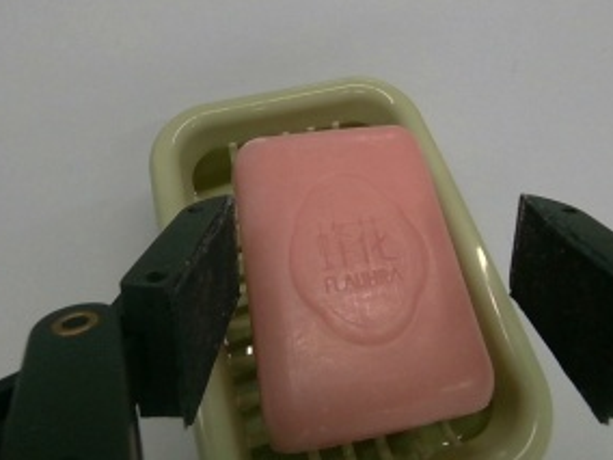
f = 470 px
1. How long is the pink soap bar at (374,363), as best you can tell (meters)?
0.072 m
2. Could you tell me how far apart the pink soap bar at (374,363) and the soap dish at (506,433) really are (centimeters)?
4.1 cm
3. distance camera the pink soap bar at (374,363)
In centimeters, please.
9.9 cm
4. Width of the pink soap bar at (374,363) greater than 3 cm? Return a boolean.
true
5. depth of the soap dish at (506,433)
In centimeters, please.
11.2 cm
